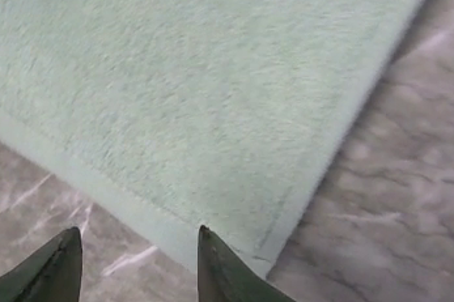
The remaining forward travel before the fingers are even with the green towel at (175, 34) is 7.4 cm.
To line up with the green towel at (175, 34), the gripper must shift right.
